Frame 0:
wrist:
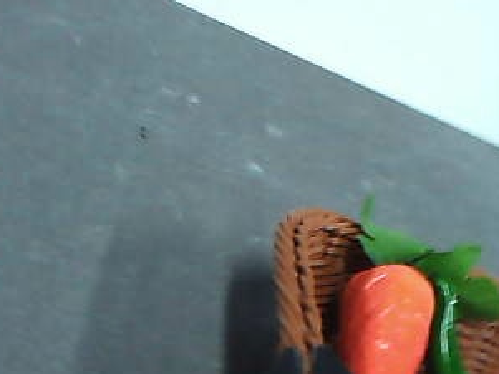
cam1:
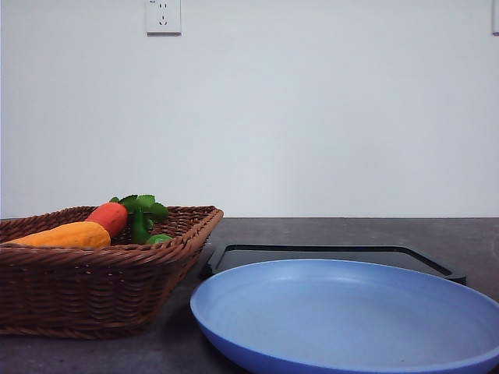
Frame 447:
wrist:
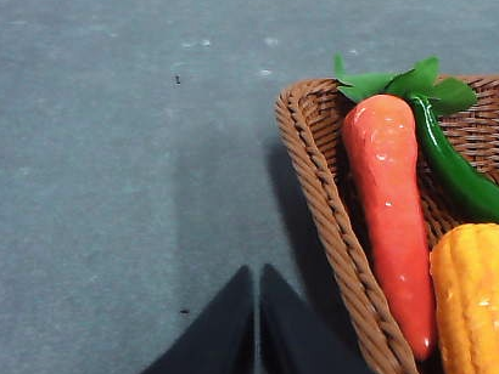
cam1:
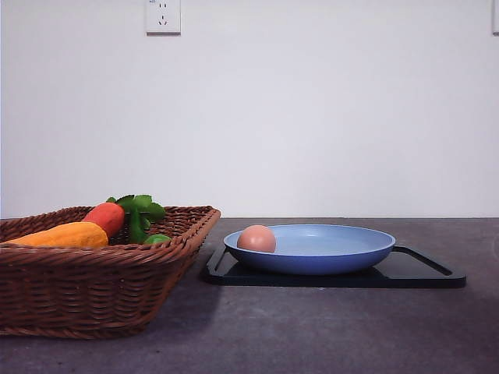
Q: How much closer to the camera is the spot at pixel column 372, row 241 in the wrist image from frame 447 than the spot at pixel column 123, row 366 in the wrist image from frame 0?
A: 4.6cm.
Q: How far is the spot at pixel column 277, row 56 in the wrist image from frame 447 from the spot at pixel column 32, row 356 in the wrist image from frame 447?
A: 35.4cm.
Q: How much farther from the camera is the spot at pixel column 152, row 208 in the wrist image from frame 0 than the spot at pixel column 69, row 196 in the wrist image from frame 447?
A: 7.6cm.
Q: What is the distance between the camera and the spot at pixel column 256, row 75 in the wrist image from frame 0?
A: 66.4cm.
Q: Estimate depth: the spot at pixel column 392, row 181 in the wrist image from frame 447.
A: 27.7cm.
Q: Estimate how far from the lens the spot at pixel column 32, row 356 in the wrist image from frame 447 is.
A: 25.2cm.
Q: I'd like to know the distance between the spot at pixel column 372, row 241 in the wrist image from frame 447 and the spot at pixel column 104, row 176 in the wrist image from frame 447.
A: 17.9cm.
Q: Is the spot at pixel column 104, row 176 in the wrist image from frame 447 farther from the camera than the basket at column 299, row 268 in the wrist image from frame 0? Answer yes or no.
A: Yes.
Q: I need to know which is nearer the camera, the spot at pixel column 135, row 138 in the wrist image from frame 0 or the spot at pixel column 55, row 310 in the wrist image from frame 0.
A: The spot at pixel column 55, row 310 in the wrist image from frame 0.
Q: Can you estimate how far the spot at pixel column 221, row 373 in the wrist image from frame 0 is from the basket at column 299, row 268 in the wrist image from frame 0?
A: 6.6cm.
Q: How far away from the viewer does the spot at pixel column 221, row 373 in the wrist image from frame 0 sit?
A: 33.3cm.
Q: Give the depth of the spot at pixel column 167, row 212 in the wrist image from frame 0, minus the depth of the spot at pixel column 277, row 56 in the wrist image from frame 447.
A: -9.9cm.
